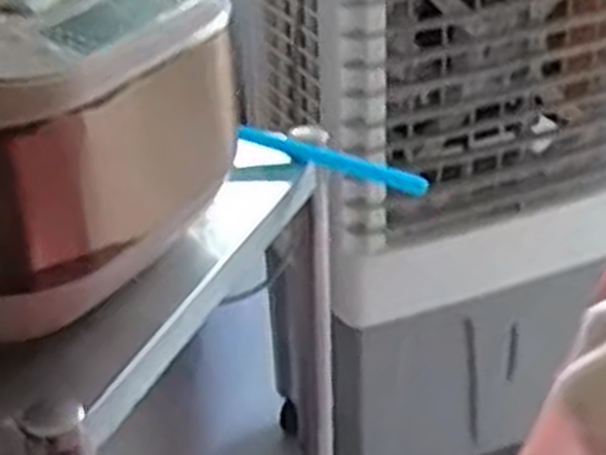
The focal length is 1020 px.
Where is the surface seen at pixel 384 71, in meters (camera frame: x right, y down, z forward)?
(0.094, -0.182, 1.210)

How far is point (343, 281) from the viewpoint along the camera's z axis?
1.330 m

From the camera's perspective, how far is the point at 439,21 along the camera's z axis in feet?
4.025

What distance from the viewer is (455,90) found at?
4.242ft

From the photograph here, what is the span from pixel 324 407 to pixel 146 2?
550mm

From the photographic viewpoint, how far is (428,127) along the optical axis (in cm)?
130.4

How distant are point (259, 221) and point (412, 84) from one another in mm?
542

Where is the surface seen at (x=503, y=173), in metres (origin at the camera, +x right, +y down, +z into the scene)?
(0.257, -0.072, 1.375)

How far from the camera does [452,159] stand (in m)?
1.343

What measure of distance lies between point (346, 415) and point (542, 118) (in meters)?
0.506

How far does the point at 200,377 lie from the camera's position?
177.9cm

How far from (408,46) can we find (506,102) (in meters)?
0.173

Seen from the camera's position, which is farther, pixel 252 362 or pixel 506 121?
pixel 252 362

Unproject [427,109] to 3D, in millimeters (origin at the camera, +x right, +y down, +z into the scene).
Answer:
(151, -146, 1288)

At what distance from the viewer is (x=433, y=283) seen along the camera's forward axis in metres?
1.389

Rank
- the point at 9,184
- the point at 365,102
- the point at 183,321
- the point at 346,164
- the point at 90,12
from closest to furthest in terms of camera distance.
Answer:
the point at 9,184, the point at 90,12, the point at 183,321, the point at 346,164, the point at 365,102

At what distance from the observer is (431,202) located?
1348mm

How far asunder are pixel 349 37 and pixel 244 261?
47.9cm

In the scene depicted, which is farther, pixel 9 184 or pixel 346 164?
pixel 346 164

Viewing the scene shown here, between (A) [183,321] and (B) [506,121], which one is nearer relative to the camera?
(A) [183,321]

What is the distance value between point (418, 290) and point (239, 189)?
65.3 cm

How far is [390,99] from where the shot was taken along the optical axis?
126.7 cm

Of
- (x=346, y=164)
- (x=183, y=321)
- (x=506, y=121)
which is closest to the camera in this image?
(x=183, y=321)
